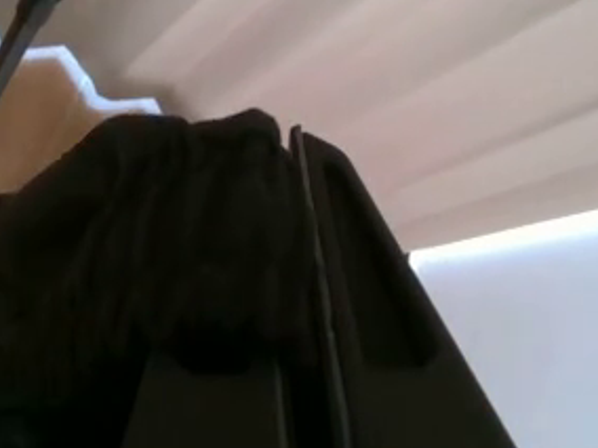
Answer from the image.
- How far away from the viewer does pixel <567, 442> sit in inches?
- 42 inches
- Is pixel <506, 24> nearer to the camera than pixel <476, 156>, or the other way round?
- pixel <506, 24>
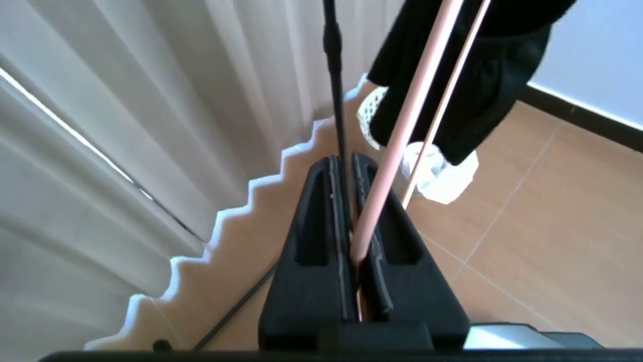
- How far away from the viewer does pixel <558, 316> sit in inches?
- 39 inches
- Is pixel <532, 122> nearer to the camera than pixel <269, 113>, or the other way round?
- pixel <269, 113>
